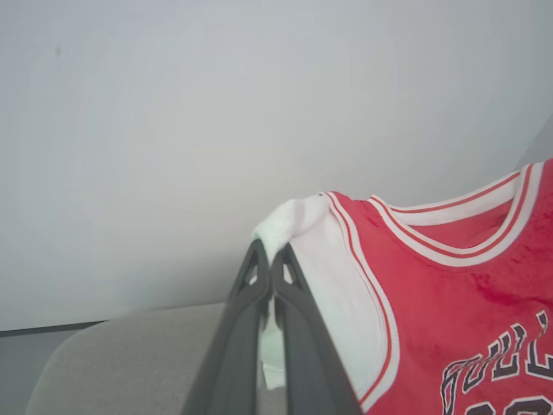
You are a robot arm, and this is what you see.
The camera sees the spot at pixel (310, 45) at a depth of 371 millimeters.
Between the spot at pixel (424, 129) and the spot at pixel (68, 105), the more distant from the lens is the spot at pixel (424, 129).
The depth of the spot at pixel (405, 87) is 425 millimeters.
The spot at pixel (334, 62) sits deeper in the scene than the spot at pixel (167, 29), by 52 millimeters.
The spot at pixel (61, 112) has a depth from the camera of 385 millimeters.
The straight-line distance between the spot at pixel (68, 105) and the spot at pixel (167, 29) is 175 millimeters.
